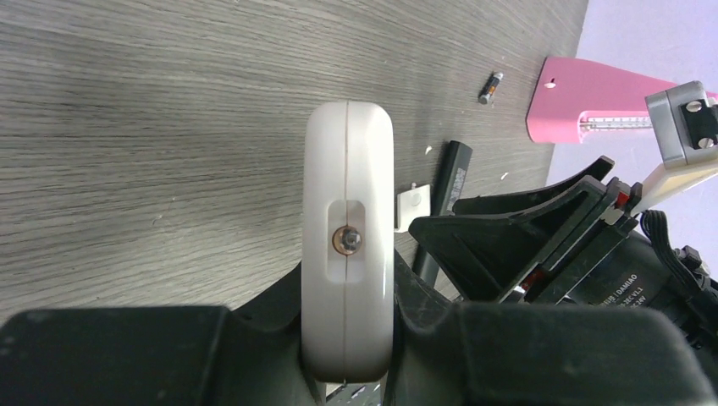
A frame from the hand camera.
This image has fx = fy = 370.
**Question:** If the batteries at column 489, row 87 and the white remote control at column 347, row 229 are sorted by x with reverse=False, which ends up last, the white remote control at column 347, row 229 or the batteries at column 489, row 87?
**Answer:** The batteries

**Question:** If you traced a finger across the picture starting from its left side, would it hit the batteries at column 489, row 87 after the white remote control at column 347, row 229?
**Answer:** Yes

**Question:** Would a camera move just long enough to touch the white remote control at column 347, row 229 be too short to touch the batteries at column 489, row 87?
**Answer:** Yes

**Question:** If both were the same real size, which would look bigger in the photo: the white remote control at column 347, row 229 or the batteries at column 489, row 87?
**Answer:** The white remote control

